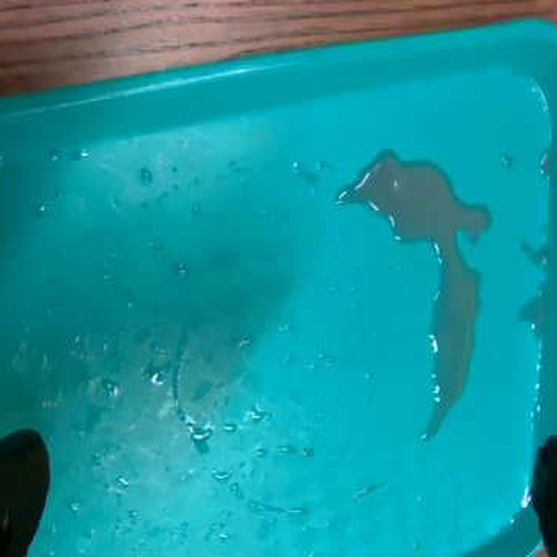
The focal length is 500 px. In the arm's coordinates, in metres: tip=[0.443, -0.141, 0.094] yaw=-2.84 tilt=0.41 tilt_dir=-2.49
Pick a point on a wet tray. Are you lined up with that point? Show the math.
Wet tray: at (104, 310)
Spot straight below the gripper: (185, 293)
Offset right in the picture ≈ -0.028 m
Offset up in the picture ≈ -0.003 m
Picture right, in the arm's axes = (cos(yaw), sin(yaw)) = (cos(-2.84), sin(-2.84)) = (-0.955, -0.297)
Picture up, in the arm's axes = (-sin(yaw), cos(yaw)) = (0.297, -0.955)
Move = offset right × picture right + offset up × picture up = -0.028 × (-0.955, -0.297) + (-0.003) × (0.297, -0.955) = (0.026, 0.011) m
Goal = tip + move = (0.443, -0.141) + (0.026, 0.011) = (0.469, -0.130) m
Distance to move = √(0.026² + 0.011²) = 0.028 m
Lined up (within 0.02 m)? 0.028 ≥ 0.02, so no
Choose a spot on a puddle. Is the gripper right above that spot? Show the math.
Puddle: at (444, 294)
Spot straight below the gripper: (185, 293)
Offset right in the picture ≈ 0.118 m
Offset up in the picture ≈ -0.016 m
Picture right, in the arm's axes = (cos(yaw), sin(yaw)) = (cos(-2.84), sin(-2.84)) = (-0.955, -0.297)
Picture up, in the arm's axes = (-sin(yaw), cos(yaw)) = (0.297, -0.955)
Move = offset right × picture right + offset up × picture up = 0.118 × (-0.955, -0.297) + (-0.016) × (0.297, -0.955) = (-0.117, -0.020) m
Goal = tip + move = (0.443, -0.141) + (-0.117, -0.020) = (0.326, -0.161) m
Distance to move = √((-0.117)² + (-0.020)²) = 0.119 m
Lined up (within 0.02 m)? 0.119 ≥ 0.02, so no
